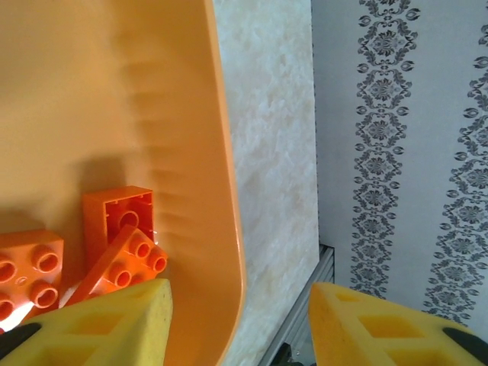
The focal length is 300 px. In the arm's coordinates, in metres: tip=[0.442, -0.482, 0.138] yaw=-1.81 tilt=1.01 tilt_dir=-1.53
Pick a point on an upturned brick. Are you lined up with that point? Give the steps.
Upturned brick: at (117, 218)
Going straight down, the gripper lands at: (61, 225)
Gap right in the image ≈ 0.018 m
Gap up in the image ≈ 0.003 m
Image right, in the arm's axes = (cos(yaw), sin(yaw)) = (cos(-1.81), sin(-1.81)) = (-0.237, -0.972)
Image up, in the arm's axes = (-sin(yaw), cos(yaw)) = (0.972, -0.237)
Move = gap right · image right + gap up · image up = 0.018 · (-0.237, -0.972) + 0.003 · (0.972, -0.237) = (-0.001, -0.018) m
New position = tip + move = (0.442, -0.482) + (-0.001, -0.018) = (0.441, -0.500) m
Distance to move = √((-0.001)² + (-0.018)²) = 0.018 m
Lined up (within 0.02 m)? 0.018 < 0.02, so yes
